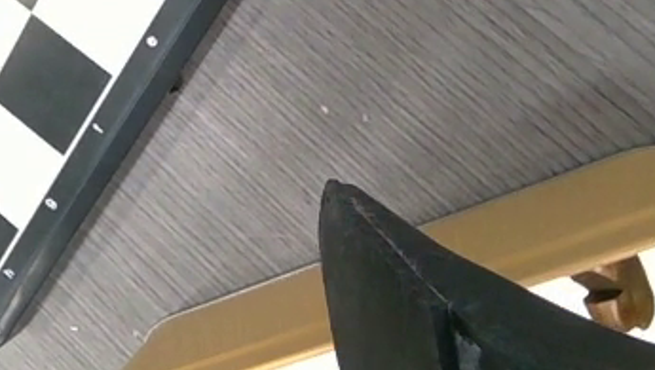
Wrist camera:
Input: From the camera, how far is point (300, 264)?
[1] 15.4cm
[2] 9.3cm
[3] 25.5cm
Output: [3]
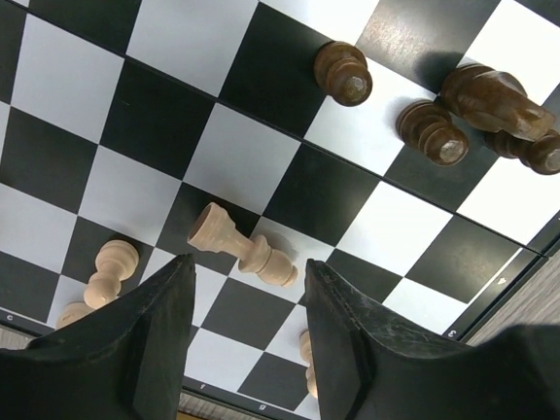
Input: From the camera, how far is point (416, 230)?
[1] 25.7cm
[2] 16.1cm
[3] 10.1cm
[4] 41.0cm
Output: [2]
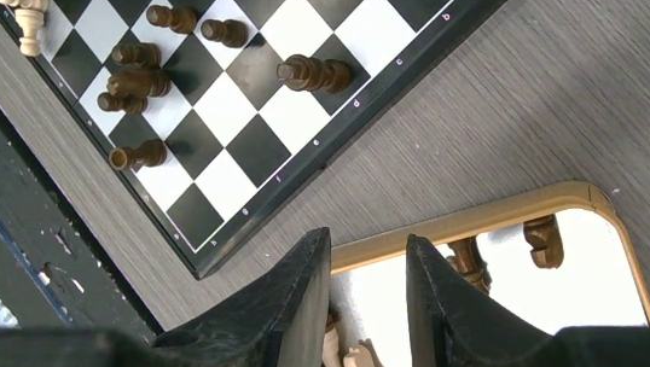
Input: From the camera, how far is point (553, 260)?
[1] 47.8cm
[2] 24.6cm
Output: [2]
